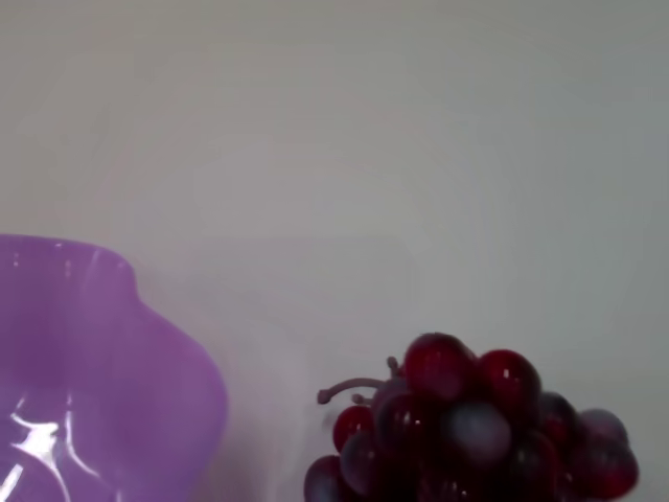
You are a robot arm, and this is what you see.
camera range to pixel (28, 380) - 0.256 m
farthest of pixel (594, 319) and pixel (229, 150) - pixel (229, 150)
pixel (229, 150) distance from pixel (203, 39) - 0.128 m
